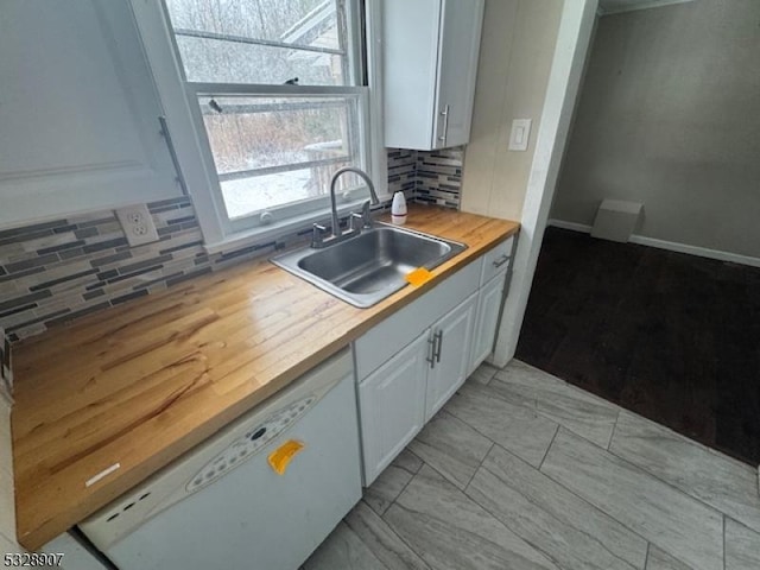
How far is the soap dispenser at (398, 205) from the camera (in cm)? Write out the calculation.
Opposite edges: (398, 190), (398, 225)
Physical size ~ 17.3 cm
Size in pixels = 225 - 190 = 35 px
Focal length ~ 320 px
Distance from the camera = focal length * physical size / size in pixels = 320 * 17.3 / 35 = 158.2 cm
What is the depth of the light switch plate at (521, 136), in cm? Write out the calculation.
Opposite edges: (522, 118), (517, 151)
Physical size ~ 14.6 cm
Size in pixels = sqrt((522 - 517)**2 + (151 - 118)**2) = 33 px
Distance from the camera = focal length * physical size / size in pixels = 320 * 14.6 / 33 = 141.6 cm
